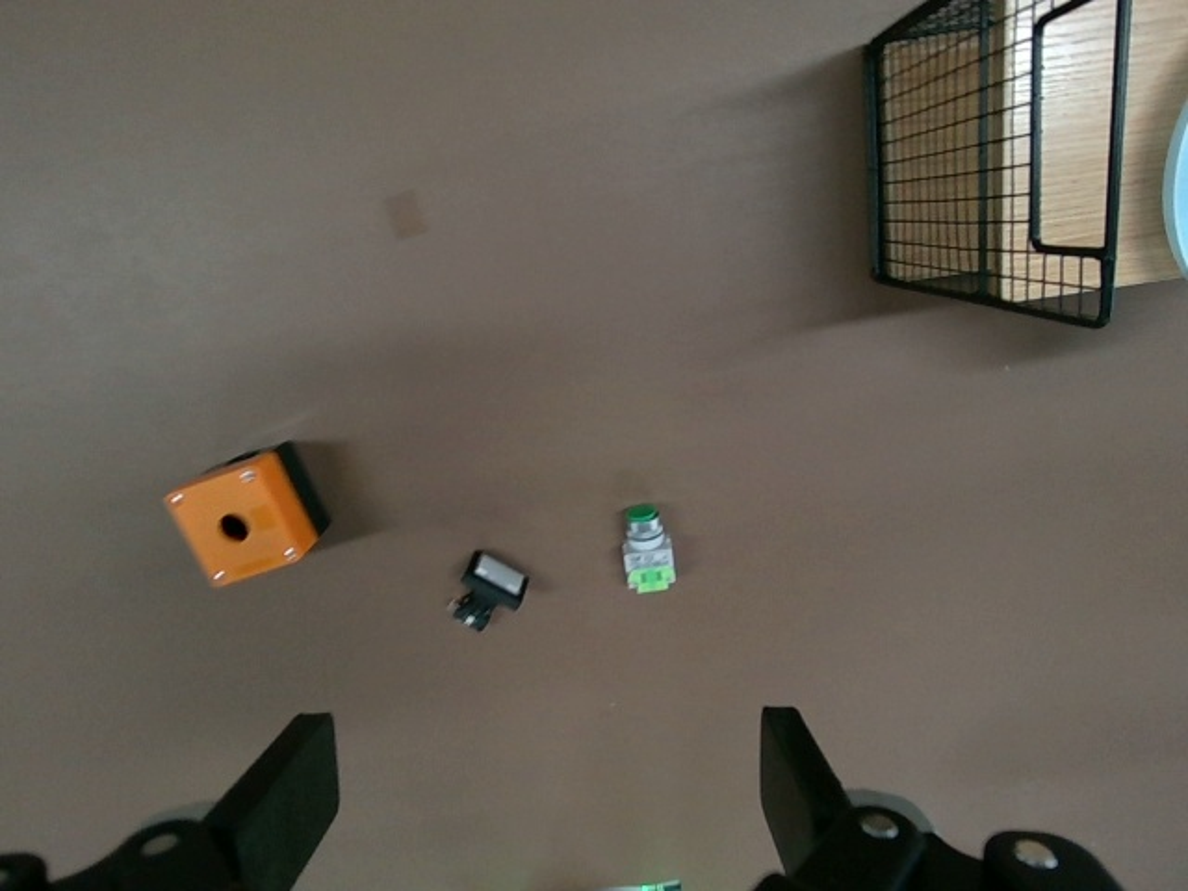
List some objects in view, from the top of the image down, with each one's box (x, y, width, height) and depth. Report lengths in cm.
1. black wire basket: [865, 0, 265, 327], 35.4 cm
2. light wooden board: [882, 0, 306, 301], 43.0 cm
3. orange box: [163, 442, 166, 145], 50.5 cm
4. small black electronic component: [449, 551, 80, 80], 56.0 cm

